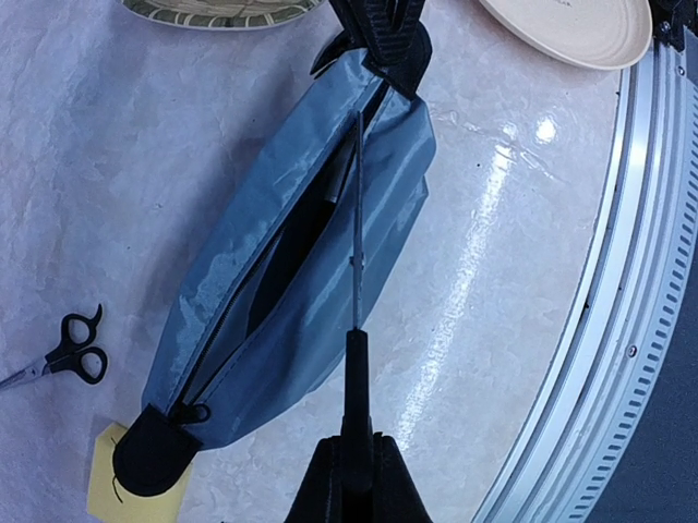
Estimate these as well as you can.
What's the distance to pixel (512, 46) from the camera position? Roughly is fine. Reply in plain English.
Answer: Pixel (512, 46) is at a depth of 10 inches.
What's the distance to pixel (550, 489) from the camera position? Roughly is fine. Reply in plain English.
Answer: Pixel (550, 489) is at a depth of 10 inches.
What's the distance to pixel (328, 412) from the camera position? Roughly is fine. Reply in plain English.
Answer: Pixel (328, 412) is at a depth of 10 inches.
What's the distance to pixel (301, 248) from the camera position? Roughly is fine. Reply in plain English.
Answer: Pixel (301, 248) is at a depth of 6 inches.
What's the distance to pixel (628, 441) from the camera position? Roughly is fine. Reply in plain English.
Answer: Pixel (628, 441) is at a depth of 10 inches.
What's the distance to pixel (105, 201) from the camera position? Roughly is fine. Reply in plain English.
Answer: Pixel (105, 201) is at a depth of 9 inches.
